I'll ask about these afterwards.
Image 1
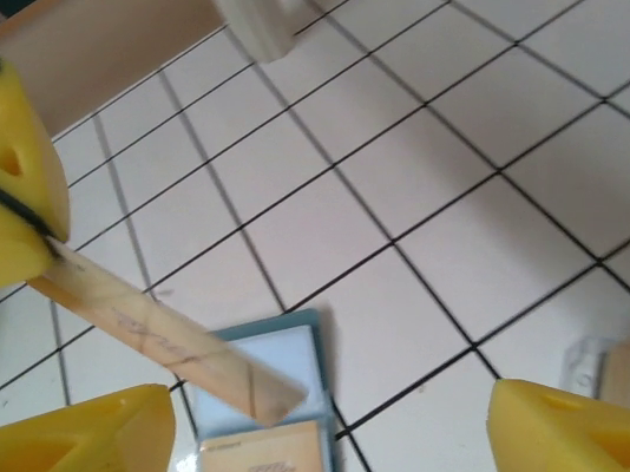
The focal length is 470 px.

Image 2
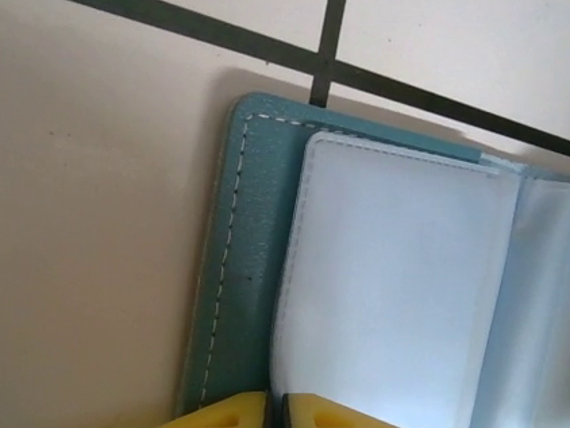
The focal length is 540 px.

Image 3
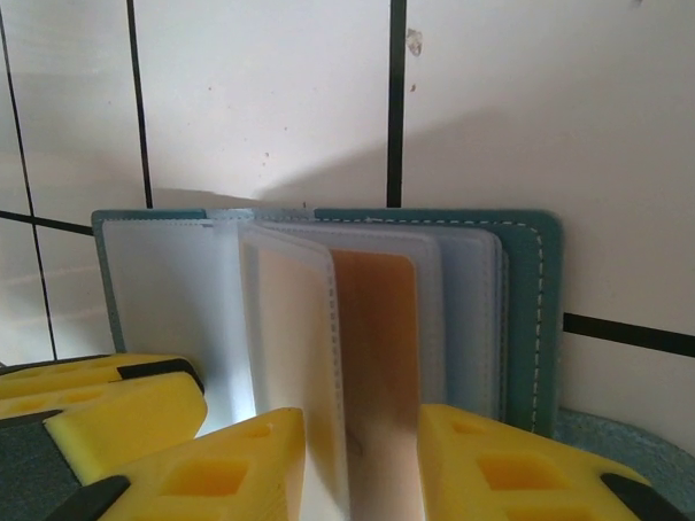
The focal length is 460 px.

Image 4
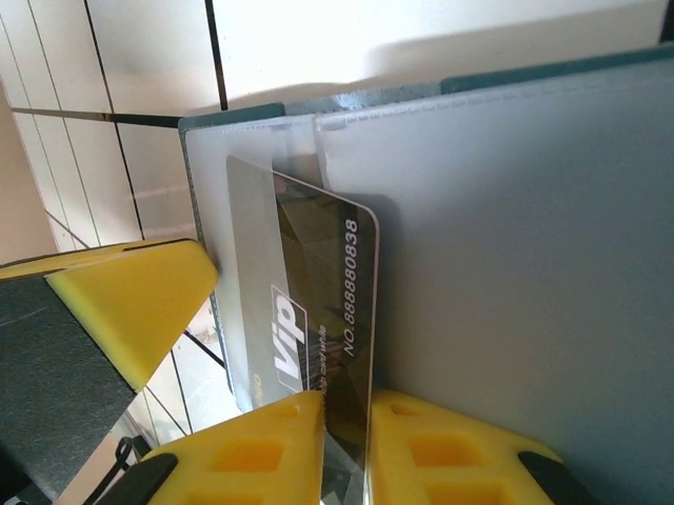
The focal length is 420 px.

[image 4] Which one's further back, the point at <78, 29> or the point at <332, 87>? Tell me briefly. Farther: the point at <78, 29>
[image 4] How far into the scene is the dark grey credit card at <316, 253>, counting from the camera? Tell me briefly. Around 3.2 inches.
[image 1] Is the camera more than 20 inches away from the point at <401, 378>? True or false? false
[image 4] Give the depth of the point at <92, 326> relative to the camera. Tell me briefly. Depth: 3.9 inches.
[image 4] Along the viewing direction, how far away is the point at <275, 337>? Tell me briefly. Approximately 4.2 inches.
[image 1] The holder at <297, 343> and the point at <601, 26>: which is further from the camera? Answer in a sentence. The point at <601, 26> is farther.
